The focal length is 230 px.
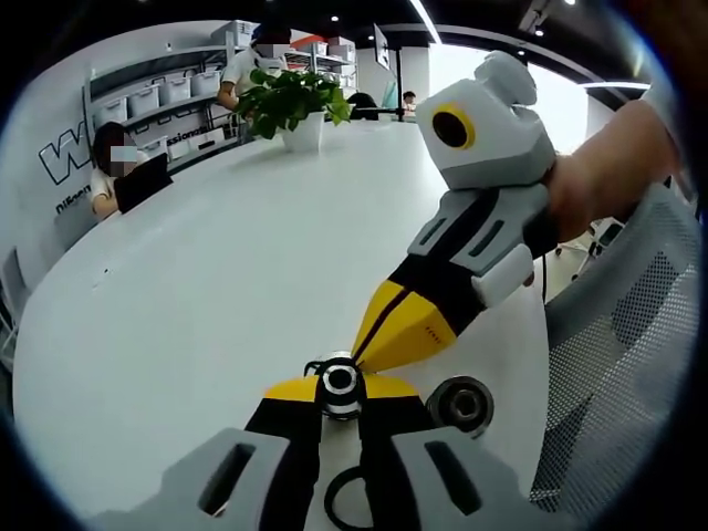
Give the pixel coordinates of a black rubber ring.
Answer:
(340, 507)

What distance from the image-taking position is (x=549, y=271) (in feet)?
0.710

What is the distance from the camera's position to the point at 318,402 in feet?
0.282

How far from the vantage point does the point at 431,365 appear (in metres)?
0.147

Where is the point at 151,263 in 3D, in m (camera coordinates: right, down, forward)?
(-0.296, -0.008, 0.254)

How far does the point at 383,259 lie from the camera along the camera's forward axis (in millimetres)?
238

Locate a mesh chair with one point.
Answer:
(618,365)

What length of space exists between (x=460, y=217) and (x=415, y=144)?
0.739 metres

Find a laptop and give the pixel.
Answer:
[145,184]

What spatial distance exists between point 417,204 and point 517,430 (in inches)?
12.46

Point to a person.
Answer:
[111, 149]

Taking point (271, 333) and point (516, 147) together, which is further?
point (271, 333)

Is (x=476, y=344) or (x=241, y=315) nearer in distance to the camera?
(x=476, y=344)

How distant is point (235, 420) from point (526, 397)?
0.203 m

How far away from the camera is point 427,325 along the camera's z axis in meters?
0.097

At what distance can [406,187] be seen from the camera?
15.33 inches

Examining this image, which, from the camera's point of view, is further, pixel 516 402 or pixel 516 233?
pixel 516 402

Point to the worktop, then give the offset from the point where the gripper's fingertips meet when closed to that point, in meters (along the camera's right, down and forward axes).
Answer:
(221, 287), offset (-0.136, -0.040, 0.099)

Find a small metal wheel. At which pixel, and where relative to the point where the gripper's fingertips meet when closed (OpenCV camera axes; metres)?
(340,378), offset (-0.010, 0.006, 0.011)

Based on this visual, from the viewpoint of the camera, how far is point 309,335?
6.72 inches

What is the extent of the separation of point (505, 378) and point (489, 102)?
6.92 inches

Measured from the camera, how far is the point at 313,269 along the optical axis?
0.229 meters

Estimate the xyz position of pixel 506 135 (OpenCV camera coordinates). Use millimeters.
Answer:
(77, -66, 82)
